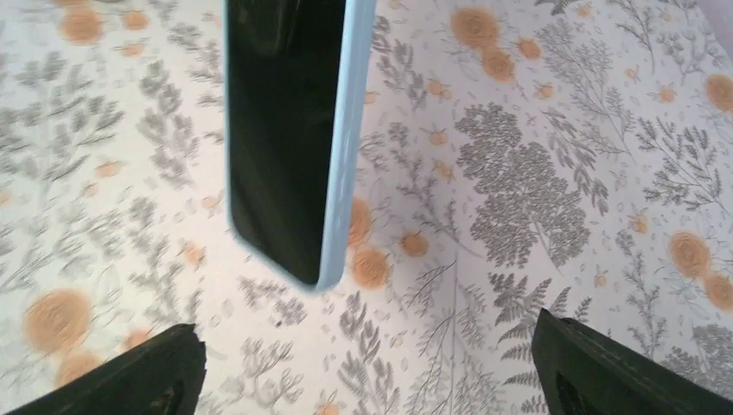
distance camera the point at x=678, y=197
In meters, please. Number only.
0.34

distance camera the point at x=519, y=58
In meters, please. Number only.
0.34

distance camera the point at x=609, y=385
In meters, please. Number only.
0.07

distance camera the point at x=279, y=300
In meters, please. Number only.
0.27

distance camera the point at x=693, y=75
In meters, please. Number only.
0.37

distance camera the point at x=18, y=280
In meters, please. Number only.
0.24

